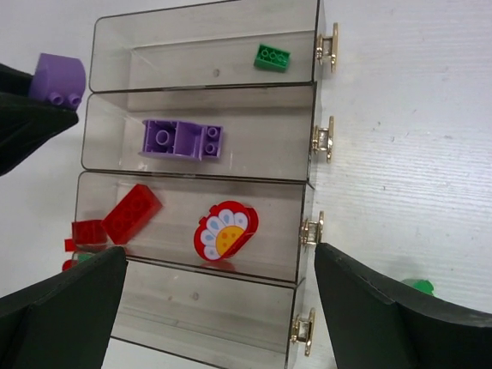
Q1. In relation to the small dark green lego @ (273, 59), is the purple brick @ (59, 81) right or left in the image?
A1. Left

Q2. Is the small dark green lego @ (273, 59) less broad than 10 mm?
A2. No

